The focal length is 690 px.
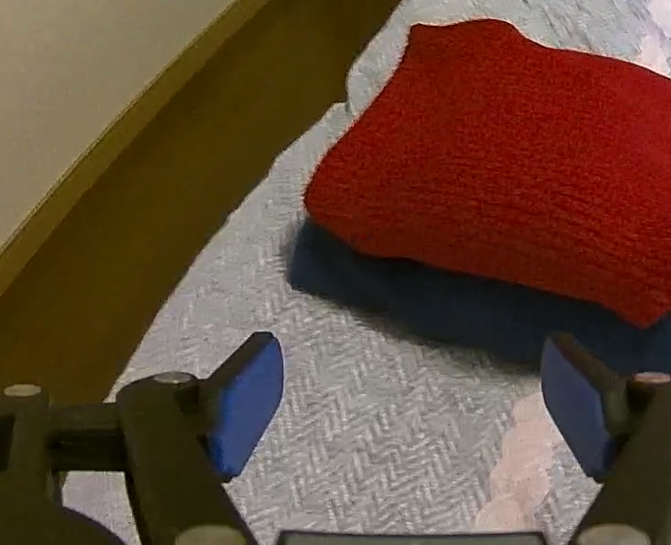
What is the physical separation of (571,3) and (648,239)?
0.402m

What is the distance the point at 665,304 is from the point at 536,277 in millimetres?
79

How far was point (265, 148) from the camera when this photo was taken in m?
1.461

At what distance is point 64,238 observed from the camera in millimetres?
1410

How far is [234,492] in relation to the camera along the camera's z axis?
0.430 meters

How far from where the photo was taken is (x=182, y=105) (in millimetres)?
1573

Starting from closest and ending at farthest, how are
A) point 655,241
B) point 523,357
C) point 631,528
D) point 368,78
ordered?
point 631,528, point 655,241, point 523,357, point 368,78

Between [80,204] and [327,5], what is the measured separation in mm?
812

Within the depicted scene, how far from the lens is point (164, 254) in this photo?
1346mm

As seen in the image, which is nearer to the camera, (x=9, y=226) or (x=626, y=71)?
(x=626, y=71)

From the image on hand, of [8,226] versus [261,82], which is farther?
[261,82]

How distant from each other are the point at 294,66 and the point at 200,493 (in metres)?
1.600

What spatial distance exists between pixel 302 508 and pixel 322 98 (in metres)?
1.225

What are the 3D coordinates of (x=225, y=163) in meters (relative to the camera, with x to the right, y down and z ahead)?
(-0.238, -0.229, 1.455)

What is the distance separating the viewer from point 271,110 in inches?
59.88

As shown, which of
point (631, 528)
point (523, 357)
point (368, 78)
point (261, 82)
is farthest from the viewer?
point (261, 82)

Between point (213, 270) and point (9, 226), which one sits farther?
point (9, 226)

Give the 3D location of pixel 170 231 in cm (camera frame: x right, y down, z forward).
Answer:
(-33.5, -7.8, 137.8)

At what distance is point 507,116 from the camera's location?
439 millimetres

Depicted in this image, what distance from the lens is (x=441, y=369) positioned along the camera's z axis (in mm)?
463

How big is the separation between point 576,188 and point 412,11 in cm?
37.9

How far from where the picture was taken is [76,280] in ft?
4.423

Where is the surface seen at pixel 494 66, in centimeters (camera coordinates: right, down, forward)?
(11.3, -14.7, 47.0)
